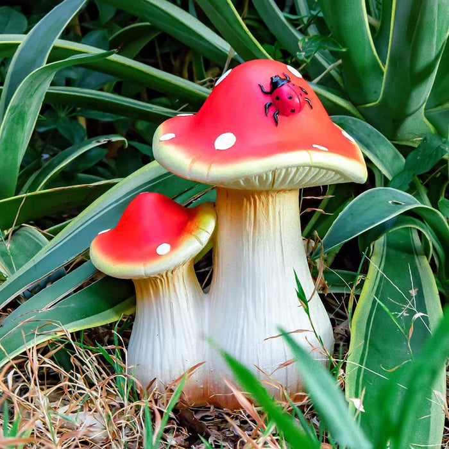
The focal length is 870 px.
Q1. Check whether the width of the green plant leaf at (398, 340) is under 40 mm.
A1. no

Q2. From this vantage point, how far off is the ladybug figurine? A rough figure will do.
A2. Depth: 826 mm.

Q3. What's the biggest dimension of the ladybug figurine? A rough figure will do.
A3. My estimate is 55 mm.

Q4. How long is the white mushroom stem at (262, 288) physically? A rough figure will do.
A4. 204 mm end to end.

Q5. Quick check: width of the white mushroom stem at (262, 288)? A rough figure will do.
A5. It measures about 106 mm.

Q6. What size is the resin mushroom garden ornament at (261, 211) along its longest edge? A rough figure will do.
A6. Looks like 348 mm.

